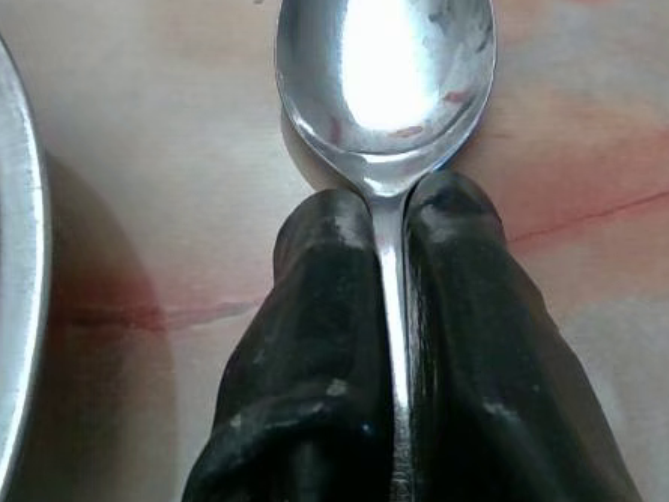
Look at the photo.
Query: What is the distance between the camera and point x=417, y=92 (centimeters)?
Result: 11.8 cm.
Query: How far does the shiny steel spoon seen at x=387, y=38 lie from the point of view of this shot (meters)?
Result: 0.119 m.
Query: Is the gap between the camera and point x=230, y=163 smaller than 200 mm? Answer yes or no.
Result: Yes.
